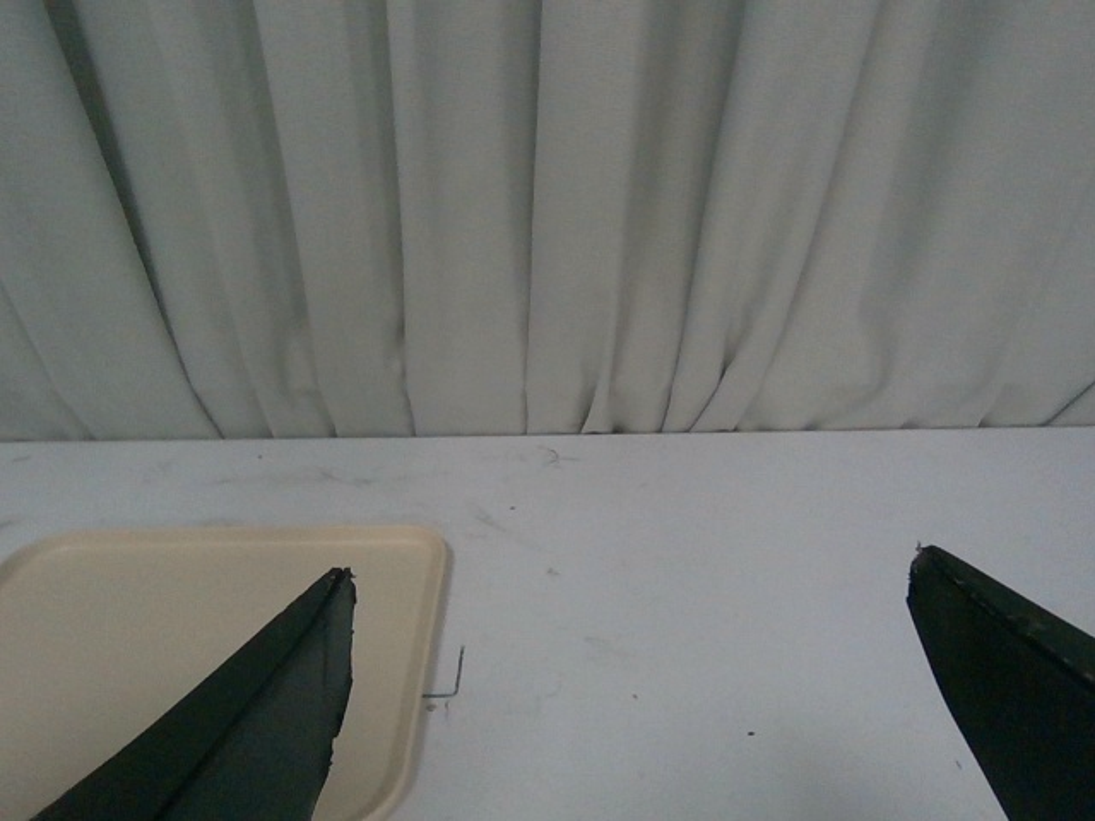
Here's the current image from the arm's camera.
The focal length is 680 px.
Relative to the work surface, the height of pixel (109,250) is 0.19 m.
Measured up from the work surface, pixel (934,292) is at 0.15 m.
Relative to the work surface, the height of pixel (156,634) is 0.00 m.
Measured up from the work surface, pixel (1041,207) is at 0.22 m.
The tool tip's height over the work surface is 0.27 m.
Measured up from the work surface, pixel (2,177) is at 0.25 m.
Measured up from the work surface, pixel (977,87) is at 0.30 m.
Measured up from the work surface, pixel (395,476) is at 0.00 m.
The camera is 0.34 m above the work surface.
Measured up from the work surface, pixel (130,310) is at 0.14 m.
